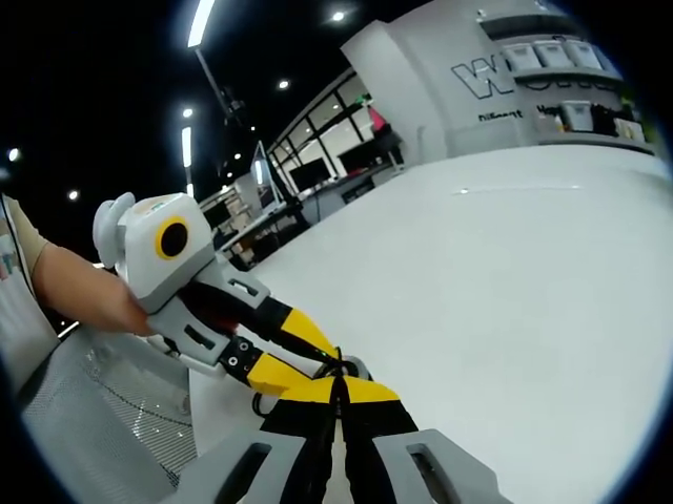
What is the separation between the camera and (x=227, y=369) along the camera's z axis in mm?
115

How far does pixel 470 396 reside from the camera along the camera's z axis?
9.7cm

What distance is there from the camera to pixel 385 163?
2.130m

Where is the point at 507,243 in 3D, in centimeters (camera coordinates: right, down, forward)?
(18.7, -2.6, 19.5)

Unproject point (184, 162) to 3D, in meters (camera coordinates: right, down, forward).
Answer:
(-2.364, -1.592, 2.518)

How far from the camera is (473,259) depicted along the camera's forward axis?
204 mm

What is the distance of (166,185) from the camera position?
287.1 centimetres

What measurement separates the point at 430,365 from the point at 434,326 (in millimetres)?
38

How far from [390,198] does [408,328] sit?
0.485 meters

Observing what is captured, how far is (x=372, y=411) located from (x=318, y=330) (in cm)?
8.5

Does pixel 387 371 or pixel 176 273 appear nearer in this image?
pixel 176 273

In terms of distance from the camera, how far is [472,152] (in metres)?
0.865

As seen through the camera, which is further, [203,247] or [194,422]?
[194,422]

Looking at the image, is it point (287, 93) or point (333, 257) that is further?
point (287, 93)

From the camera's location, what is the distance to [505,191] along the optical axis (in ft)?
1.007

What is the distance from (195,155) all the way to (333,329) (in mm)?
3957

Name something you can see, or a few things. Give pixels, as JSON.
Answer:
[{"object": "thin black rubber ring", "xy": [339, 368]}]

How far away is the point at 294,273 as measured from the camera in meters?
0.400
